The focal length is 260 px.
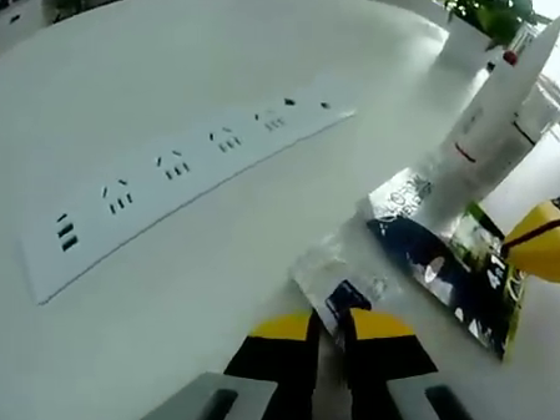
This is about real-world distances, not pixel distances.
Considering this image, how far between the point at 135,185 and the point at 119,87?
15.5 centimetres

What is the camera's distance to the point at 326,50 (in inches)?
15.66

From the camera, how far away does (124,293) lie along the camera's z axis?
13.9cm

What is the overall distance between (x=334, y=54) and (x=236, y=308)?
0.424m

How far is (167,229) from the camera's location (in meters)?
0.169

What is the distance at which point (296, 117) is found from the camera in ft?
0.856

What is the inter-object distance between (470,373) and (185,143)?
30.2 cm

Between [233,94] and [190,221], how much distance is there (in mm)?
160

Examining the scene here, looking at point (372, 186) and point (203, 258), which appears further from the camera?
point (372, 186)

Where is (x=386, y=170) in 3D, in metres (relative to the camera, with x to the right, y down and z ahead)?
(0.103, -0.039, 0.242)

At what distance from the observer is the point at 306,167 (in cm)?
22.4

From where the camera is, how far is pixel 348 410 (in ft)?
0.390

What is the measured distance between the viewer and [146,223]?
0.551 feet

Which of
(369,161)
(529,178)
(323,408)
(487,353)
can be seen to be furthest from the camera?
(529,178)

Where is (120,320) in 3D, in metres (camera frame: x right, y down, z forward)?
(-0.099, 0.068, 0.129)

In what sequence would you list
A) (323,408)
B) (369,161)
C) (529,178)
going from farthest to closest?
(529,178)
(369,161)
(323,408)

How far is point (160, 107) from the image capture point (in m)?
0.234

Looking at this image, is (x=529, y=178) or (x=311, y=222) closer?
(x=311, y=222)

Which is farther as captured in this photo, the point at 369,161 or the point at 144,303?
the point at 369,161

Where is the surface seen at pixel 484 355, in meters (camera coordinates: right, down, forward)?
(0.160, 0.128, 0.144)

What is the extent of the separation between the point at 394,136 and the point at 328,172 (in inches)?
4.73

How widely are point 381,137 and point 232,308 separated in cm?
23.4

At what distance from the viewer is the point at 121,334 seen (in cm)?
12.5
